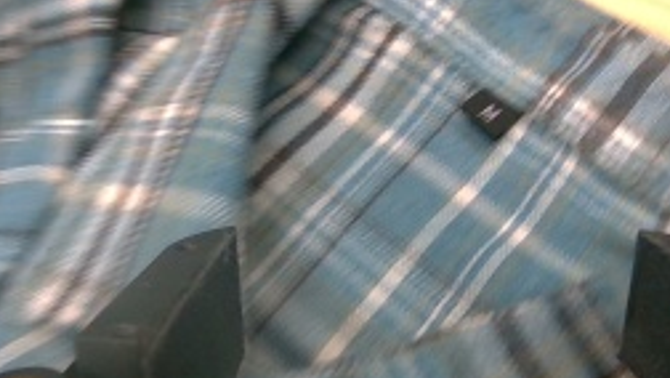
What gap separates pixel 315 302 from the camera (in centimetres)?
13.4

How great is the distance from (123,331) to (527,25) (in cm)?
14.8

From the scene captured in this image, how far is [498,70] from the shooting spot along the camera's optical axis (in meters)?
0.168

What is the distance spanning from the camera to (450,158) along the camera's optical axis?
6.26 inches

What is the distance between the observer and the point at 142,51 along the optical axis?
0.179 metres

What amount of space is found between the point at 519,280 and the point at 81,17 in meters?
0.148

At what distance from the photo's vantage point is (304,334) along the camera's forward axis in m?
0.128

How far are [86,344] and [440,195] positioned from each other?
103 mm

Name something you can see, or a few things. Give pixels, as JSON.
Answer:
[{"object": "small dark label", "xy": [490, 113]}]

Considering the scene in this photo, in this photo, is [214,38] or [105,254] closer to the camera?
[105,254]

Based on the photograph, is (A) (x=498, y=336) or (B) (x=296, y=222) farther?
(B) (x=296, y=222)

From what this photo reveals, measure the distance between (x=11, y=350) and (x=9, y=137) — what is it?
0.246 feet

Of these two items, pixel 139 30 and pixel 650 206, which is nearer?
pixel 650 206

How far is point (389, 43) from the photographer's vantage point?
178mm

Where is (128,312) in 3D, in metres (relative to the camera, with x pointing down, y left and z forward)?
(0.015, 0.025, 0.071)

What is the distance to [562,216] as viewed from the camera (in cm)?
13.8

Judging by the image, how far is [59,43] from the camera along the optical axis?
18.3 cm

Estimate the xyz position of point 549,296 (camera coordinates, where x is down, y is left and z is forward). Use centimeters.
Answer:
(2.4, -4.7, 12.2)
